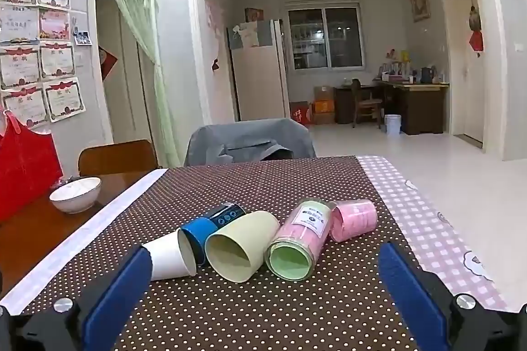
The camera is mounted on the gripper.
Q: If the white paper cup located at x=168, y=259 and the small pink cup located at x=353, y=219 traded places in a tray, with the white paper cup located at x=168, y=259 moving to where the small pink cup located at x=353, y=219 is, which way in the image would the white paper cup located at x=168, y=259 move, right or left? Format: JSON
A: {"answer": "right"}
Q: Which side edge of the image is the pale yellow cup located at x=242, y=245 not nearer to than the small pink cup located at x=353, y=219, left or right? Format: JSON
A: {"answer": "right"}
